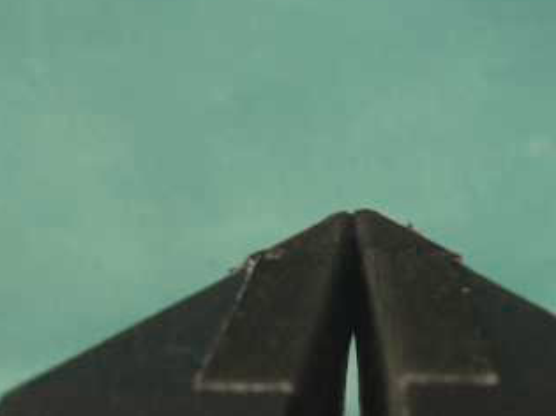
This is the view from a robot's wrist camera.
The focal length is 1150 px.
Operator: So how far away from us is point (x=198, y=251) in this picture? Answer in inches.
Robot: 15.4 inches, roughly.
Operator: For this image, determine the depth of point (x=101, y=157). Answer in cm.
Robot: Roughly 38.0 centimetres from the viewpoint.
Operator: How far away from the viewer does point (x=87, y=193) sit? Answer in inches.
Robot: It's about 15.1 inches away.
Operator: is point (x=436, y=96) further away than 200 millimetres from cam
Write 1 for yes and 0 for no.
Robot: 1
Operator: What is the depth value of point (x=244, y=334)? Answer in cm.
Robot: Estimated at 9.8 centimetres.
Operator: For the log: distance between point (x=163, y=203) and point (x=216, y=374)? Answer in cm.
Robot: I'd say 29.9 centimetres.
